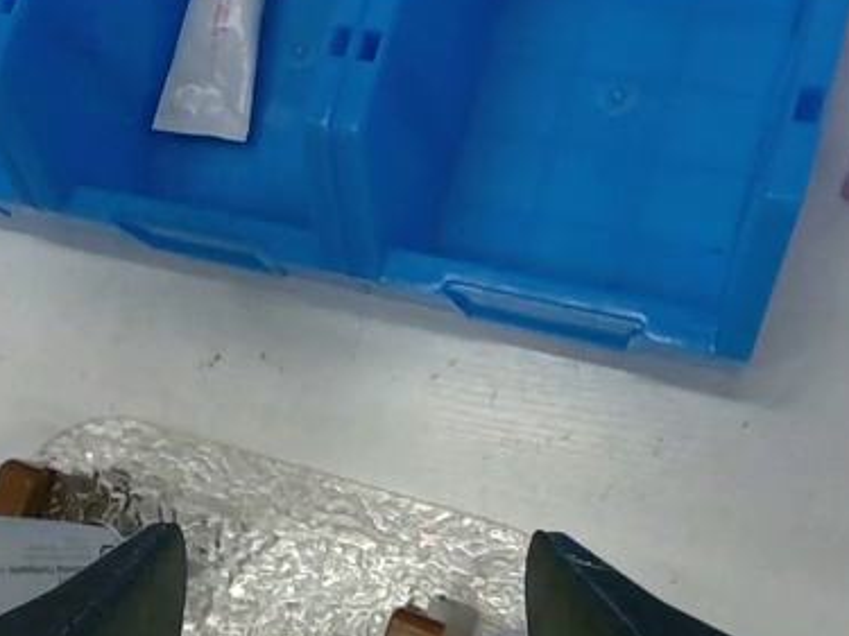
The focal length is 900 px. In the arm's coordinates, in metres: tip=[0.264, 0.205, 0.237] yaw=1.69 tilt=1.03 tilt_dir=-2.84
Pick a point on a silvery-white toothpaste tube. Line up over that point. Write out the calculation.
Silvery-white toothpaste tube: at (216, 64)
Where the gripper would land: (522, 555)
Error right in the image ≈ -0.134 m
Error up in the image ≈ 0.227 m
Image right, in the arm's axes = (cos(yaw), sin(yaw)) = (cos(1.69), sin(1.69)) = (-0.119, 0.993)
Image up, in the arm's axes = (-sin(yaw), cos(yaw)) = (-0.993, -0.119)
Move = error right · image right + error up · image up = -0.134 · (-0.119, 0.993) + 0.227 · (-0.993, -0.119) = (-0.209, -0.160) m
New position = tip + move = (0.264, 0.205) + (-0.209, -0.160) = (0.055, 0.045) m
Distance to move = √((-0.209)² + (-0.160)²) = 0.263 m
Lined up to begin with (within 0.02 m)? 0.263 ≥ 0.02, so no
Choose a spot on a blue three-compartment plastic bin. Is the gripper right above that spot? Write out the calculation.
Blue three-compartment plastic bin: at (537, 116)
Where the gripper would land: (522, 555)
Error right in the image ≈ 0.012 m
Error up in the image ≈ 0.191 m
Image right, in the arm's axes = (cos(yaw), sin(yaw)) = (cos(1.69), sin(1.69)) = (-0.119, 0.993)
Image up, in the arm's axes = (-sin(yaw), cos(yaw)) = (-0.993, -0.119)
Move = error right · image right + error up · image up = 0.012 · (-0.119, 0.993) + 0.191 · (-0.993, -0.119) = (-0.191, -0.011) m
New position = tip + move = (0.264, 0.205) + (-0.191, -0.011) = (0.073, 0.194) m
Distance to move = √((-0.191)² + (-0.011)²) = 0.191 m
Lined up (within 0.02 m)? 0.191 ≥ 0.02, so no
